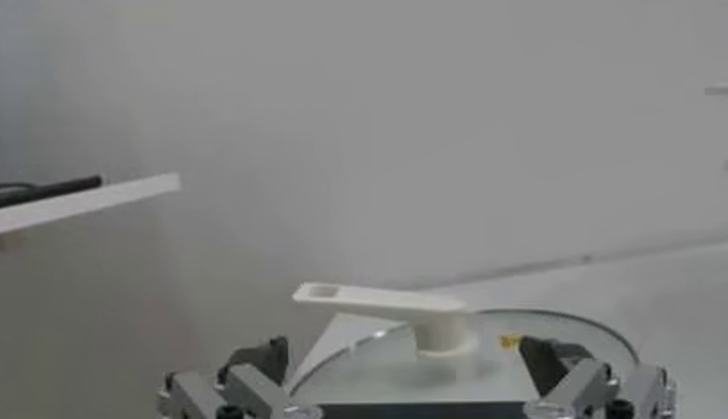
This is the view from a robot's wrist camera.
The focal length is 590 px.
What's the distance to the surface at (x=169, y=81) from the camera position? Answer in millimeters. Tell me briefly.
The surface at (x=169, y=81) lies at roughly 824mm from the camera.
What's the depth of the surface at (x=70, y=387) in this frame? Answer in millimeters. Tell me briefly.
Relative to the camera, the surface at (x=70, y=387) sits at a depth of 971mm.
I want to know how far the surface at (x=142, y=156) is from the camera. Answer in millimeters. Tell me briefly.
In camera coordinates, the surface at (x=142, y=156) has a depth of 857mm.
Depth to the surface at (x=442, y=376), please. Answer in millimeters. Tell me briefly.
Seen from the camera, the surface at (x=442, y=376) lies at a depth of 481mm.
